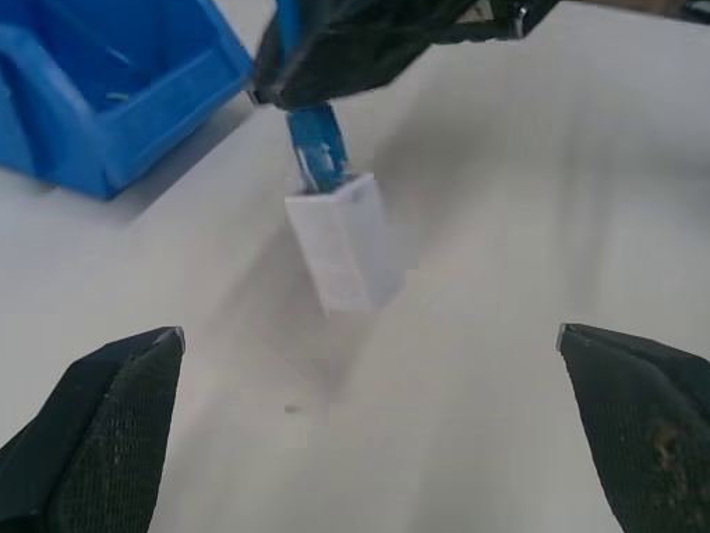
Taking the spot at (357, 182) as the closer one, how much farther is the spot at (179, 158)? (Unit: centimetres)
About 14.5 centimetres.

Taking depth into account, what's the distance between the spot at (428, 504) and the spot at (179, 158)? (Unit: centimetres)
About 21.8 centimetres.

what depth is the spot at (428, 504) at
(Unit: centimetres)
About 16.3 centimetres.

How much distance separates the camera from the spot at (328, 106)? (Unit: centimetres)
About 14.7 centimetres.

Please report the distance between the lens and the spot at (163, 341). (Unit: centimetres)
About 9.2 centimetres.

